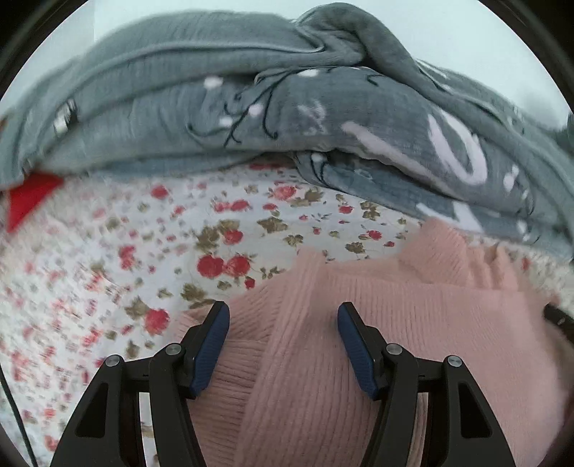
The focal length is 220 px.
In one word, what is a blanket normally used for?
Warmth
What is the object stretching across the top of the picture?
It is a bunched-up grey-blue piece of bedding with a pale pattern.
For this image, determine the depth of the floral bed sheet at (233, 234). Answer in centimetres.
Looks like 19 centimeters.
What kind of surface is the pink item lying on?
It is lying on a white fabric sheet printed with small red flowers.
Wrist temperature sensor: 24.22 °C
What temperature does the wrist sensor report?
The wrist sensor reports 24.22 °C.
